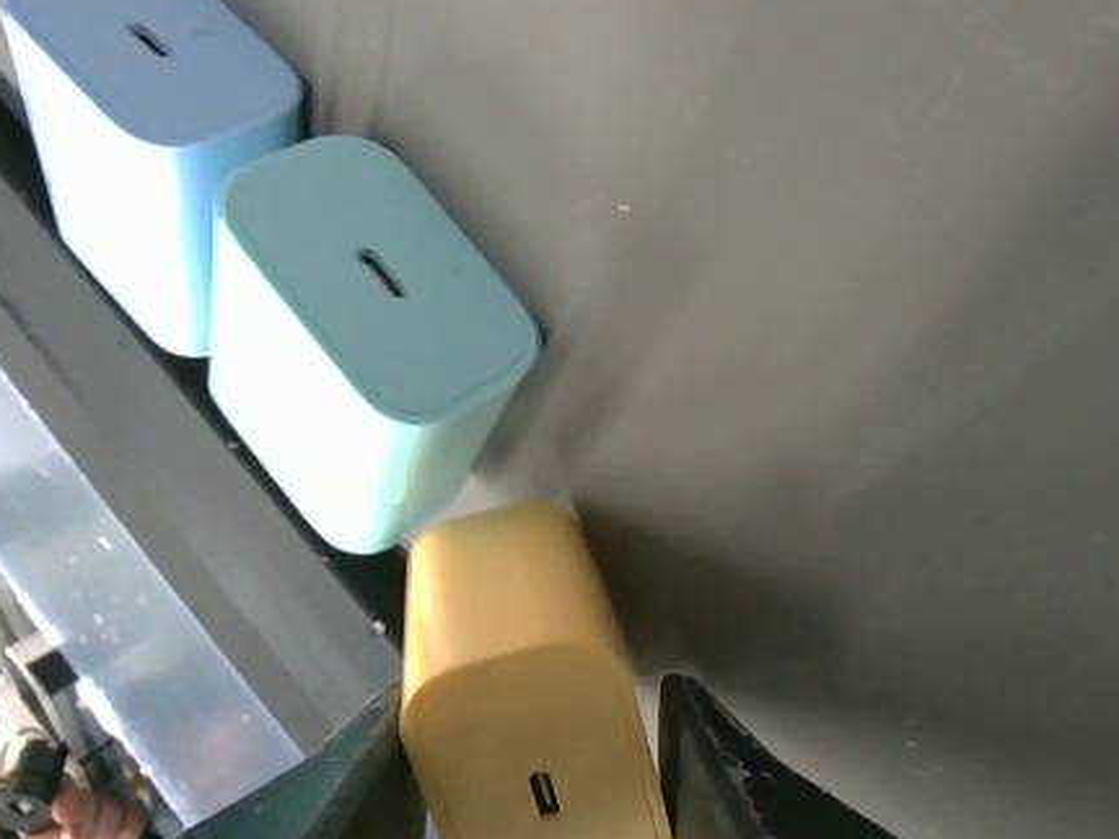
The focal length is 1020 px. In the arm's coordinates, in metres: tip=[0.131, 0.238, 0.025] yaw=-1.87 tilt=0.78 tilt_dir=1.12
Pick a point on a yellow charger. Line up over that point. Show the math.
Yellow charger: pixel (521, 736)
Spot straight below the gripper: (628, 631)
Error right in the picture: about 0.011 m, after correcting for the viewing angle (in raw pixels, the point is left of the landing spot)
Error up in the picture: about 0.017 m, after correcting for the viewing angle (in raw pixels, the point is below the landing spot)
Picture right, in the arm's axes = (cos(yaw), sin(yaw)) = (cos(-1.87), sin(-1.87)) = (-0.295, -0.956)
Picture up, in the arm's axes = (-sin(yaw), cos(yaw)) = (0.956, -0.295)
Move = error right * picture right + error up * picture up = 0.011 * (-0.295, -0.956) + 0.017 * (0.956, -0.295) = (0.013, -0.016) m
New position = tip + move = (0.131, 0.238) + (0.013, -0.016) = (0.144, 0.222) m
Distance to move = sqrt(0.013^2 + (-0.016)^2) = 0.021 m
Lined up before moving (within 0.02 m)? 0.021 >= 0.02, so no
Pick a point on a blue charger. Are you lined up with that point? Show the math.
Blue charger: pixel (143, 125)
Spot straight below the gripper: (628, 631)
Error right in the picture: about -0.068 m
Error up in the picture: about 0.067 m
Picture right, in the arm's axes = (cos(yaw), sin(yaw)) = (cos(-1.87), sin(-1.87)) = (-0.295, -0.956)
Picture up, in the arm's axes = (-sin(yaw), cos(yaw)) = (0.956, -0.295)
Move = error right * picture right + error up * picture up = -0.068 * (-0.295, -0.956) + 0.067 * (0.956, -0.295) = (0.084, 0.045) m
New position = tip + move = (0.131, 0.238) + (0.084, 0.045) = (0.215, 0.283) m
Distance to move = sqrt(0.084^2 + 0.045^2) = 0.095 m
Lined up (within 0.02 m)? 0.095 >= 0.02, so no
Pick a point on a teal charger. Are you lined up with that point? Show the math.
Teal charger: pixel (369, 330)
Spot straight below the gripper: (628, 631)
Error right in the picture: about -0.027 m
Error up in the picture: about 0.051 m
Picture right, in the arm's axes = (cos(yaw), sin(yaw)) = (cos(-1.87), sin(-1.87)) = (-0.295, -0.956)
Picture up, in the arm's axes = (-sin(yaw), cos(yaw)) = (0.956, -0.295)
Move = error right * picture right + error up * picture up = -0.027 * (-0.295, -0.956) + 0.051 * (0.956, -0.295) = (0.057, 0.011) m
New position = tip + move = (0.131, 0.238) + (0.057, 0.011) = (0.188, 0.249) m
Distance to move = sqrt(0.057^2 + 0.011^2) = 0.058 m
Lined up (within 0.02 m)? 0.058 >= 0.02, so no
